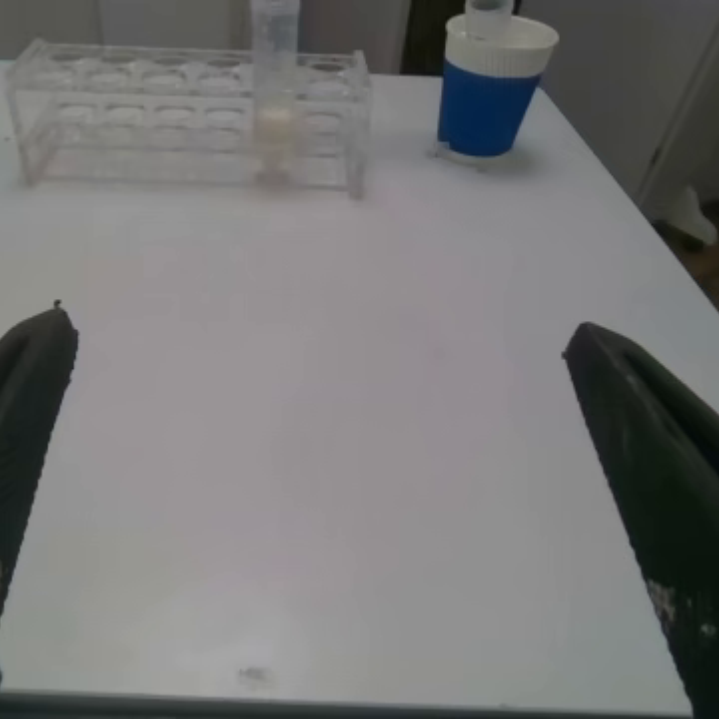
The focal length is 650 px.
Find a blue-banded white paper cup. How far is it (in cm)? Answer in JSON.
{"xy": [496, 66], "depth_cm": 44.2}
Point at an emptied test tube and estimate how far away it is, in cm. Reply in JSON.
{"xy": [274, 72], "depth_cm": 42.5}
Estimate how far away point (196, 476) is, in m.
0.275
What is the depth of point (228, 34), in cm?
106.2
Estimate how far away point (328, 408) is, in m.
0.307
